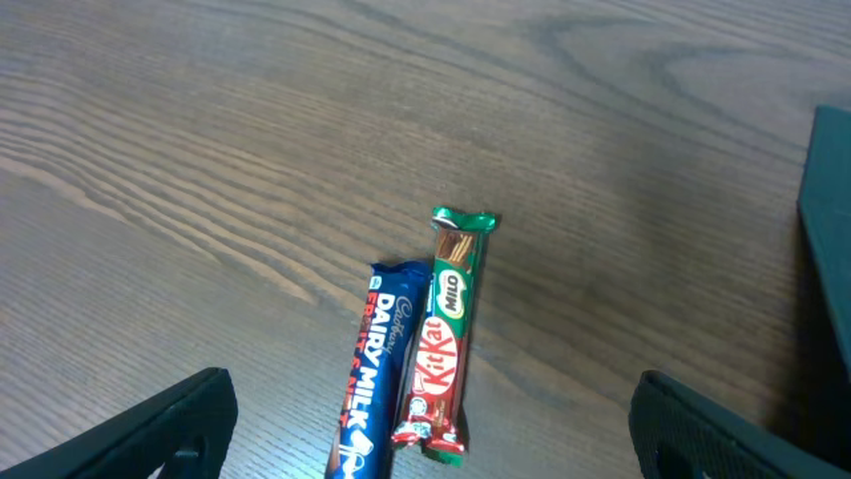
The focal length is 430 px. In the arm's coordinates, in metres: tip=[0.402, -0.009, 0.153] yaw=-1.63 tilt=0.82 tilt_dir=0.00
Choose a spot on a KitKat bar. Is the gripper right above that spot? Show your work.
KitKat bar: pixel (427, 427)
Going straight down, the gripper lands at: (444, 399)
Offset right in the image ≈ -0.009 m
Offset up in the image ≈ -0.014 m
Image right, in the arm's axes = (cos(yaw), sin(yaw)) = (cos(-1.63), sin(-1.63)) = (-0.059, -0.998)
Image up, in the arm's axes = (-sin(yaw), cos(yaw)) = (0.998, -0.059)
Move = offset right × image right + offset up × image up = -0.009 × (-0.059, -0.998) + (-0.014) × (0.998, -0.059) = (-0.013, 0.010) m
Target = tip + move = (0.402, -0.009) + (-0.013, 0.010) = (0.389, 0.001) m
Distance to move = √((-0.013)² + 0.010²) = 0.016 m
Lined up (within 0.02 m)? 0.016 < 0.02, so yes
